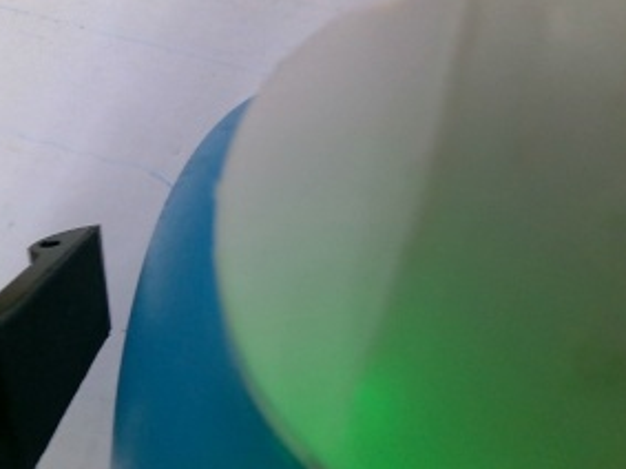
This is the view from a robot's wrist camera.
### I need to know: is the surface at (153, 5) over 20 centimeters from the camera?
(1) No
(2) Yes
2

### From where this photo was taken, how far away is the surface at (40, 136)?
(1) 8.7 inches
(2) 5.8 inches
1

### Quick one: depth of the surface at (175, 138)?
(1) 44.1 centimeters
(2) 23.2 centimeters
2

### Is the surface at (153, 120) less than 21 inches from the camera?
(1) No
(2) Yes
2

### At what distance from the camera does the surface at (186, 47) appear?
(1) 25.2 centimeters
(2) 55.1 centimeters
1

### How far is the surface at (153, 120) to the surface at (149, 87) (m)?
0.020 meters

